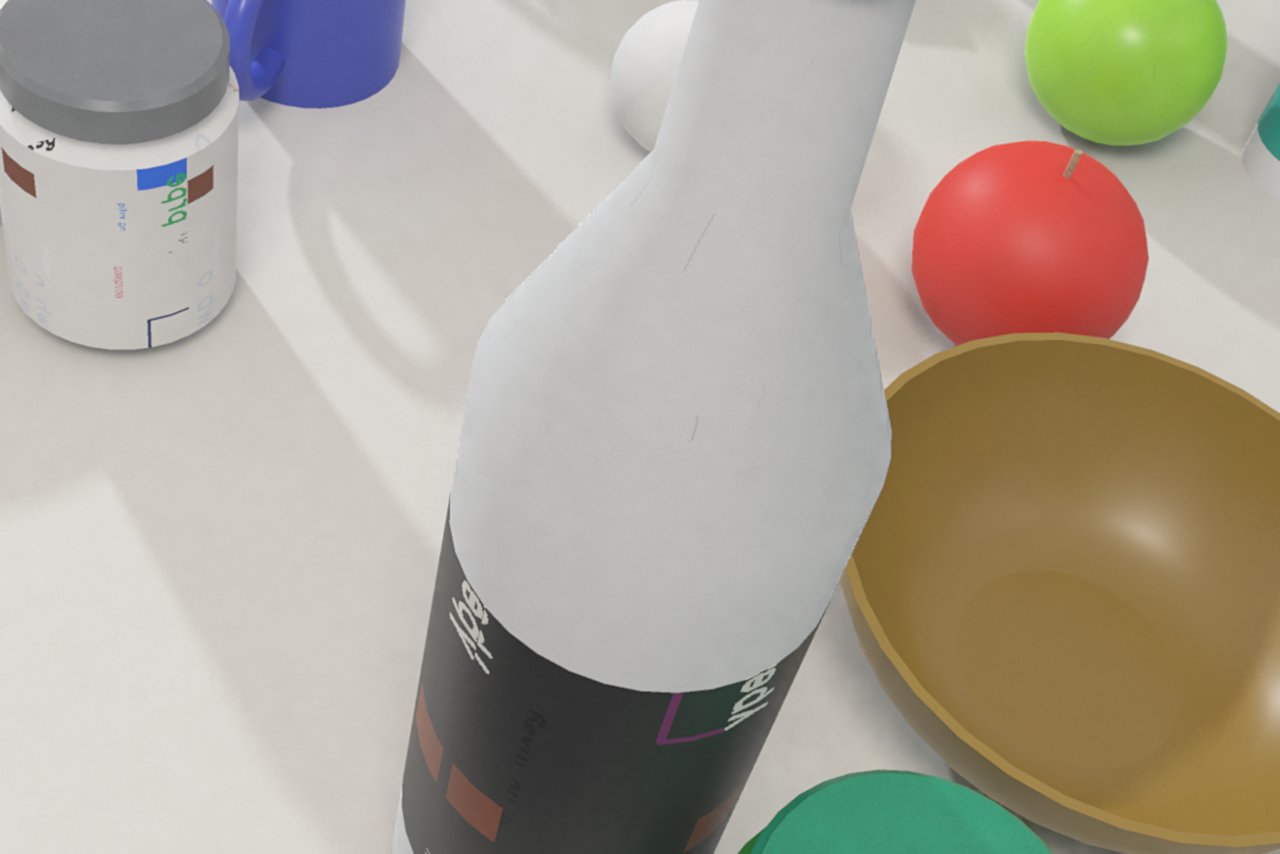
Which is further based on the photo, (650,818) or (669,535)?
(650,818)

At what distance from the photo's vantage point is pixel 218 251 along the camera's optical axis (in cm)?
52.5

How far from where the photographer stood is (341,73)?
24.28 inches

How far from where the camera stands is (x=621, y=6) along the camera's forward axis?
698 mm

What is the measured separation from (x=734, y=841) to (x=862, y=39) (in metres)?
0.28

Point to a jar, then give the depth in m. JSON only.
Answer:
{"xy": [118, 167], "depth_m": 0.476}

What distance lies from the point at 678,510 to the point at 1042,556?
290mm

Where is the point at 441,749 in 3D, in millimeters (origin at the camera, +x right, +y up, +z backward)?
(-41, -67, -364)

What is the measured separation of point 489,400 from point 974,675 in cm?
25.9

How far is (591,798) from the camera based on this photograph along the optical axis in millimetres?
343

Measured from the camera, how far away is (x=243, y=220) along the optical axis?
58.2 cm

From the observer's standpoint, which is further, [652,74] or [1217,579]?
[652,74]

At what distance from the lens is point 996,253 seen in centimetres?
55.5

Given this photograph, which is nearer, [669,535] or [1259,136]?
[669,535]

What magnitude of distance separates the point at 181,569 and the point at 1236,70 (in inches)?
19.66

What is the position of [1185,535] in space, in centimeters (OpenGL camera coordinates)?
(16.9, -3.4, -54.6)

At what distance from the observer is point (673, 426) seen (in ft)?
0.90

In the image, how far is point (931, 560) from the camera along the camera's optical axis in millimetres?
531
